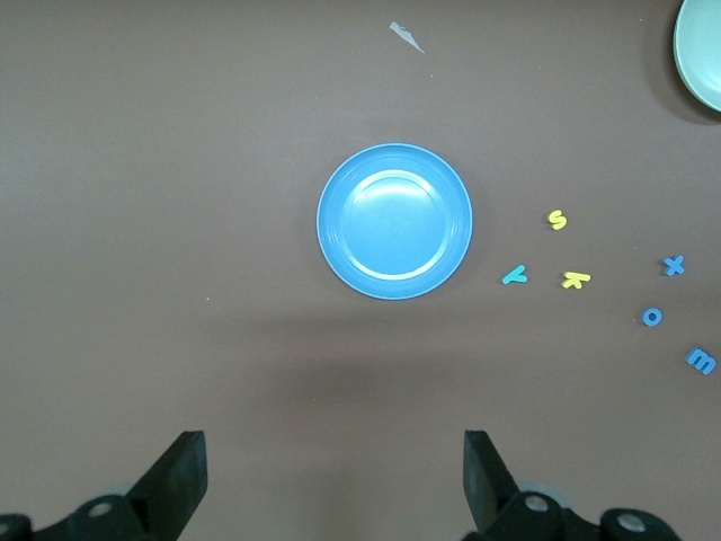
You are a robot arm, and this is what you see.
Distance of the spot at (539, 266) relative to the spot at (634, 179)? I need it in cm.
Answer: 16.8 cm
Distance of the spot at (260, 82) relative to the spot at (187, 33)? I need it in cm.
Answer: 11.0 cm
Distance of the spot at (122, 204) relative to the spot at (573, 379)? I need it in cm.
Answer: 66.2 cm
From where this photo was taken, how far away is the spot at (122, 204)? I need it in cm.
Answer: 57.9 cm
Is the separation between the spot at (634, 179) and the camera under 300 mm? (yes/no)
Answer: no
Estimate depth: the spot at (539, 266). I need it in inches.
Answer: 23.1 in
